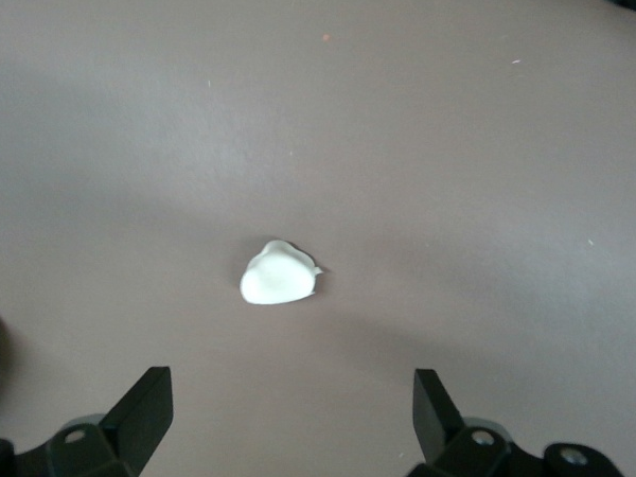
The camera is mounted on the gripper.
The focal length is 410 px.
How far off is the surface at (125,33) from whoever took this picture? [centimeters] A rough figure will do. 33cm
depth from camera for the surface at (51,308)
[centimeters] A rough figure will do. 36cm
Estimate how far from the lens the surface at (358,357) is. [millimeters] 352mm
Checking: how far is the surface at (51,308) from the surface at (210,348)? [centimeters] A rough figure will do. 15cm
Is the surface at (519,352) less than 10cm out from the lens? no
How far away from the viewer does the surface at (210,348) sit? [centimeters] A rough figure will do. 36cm
